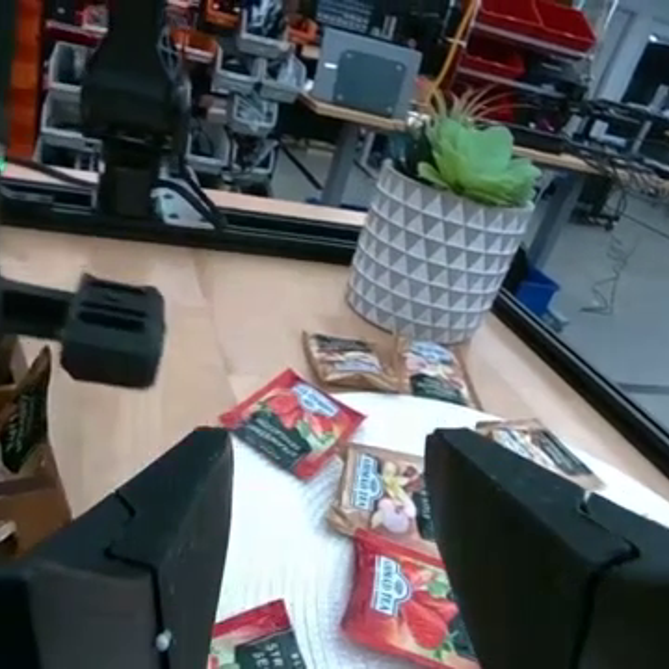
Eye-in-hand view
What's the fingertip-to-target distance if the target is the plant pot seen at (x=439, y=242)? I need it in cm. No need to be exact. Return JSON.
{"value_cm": 39}
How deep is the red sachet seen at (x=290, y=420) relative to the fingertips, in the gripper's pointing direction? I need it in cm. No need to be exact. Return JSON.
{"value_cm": 23}
